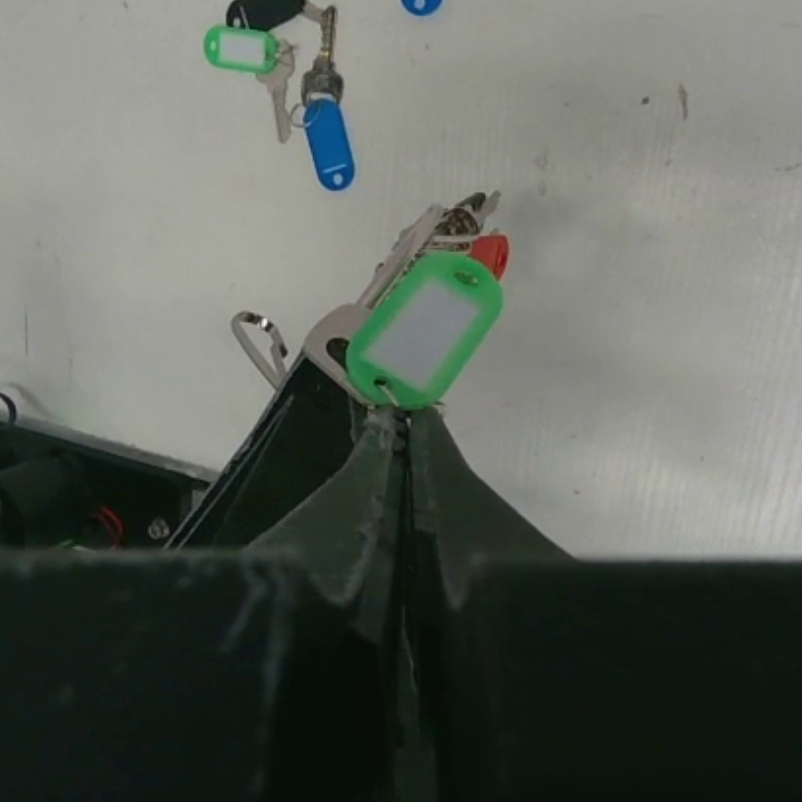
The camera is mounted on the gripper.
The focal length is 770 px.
Question: Using a heat-style depth colormap where near is light and far is dark, would the blue-capped key seen at [325, 122] or the green-capped key seen at [421, 335] be the lighter patch? Answer the green-capped key seen at [421, 335] or the blue-capped key seen at [325, 122].
Answer: The green-capped key.

Question: Someone says the blue-capped key seen at [325, 122] is nearer to the camera than the green-capped key seen at [421, 335]. Are they right?
Answer: No.

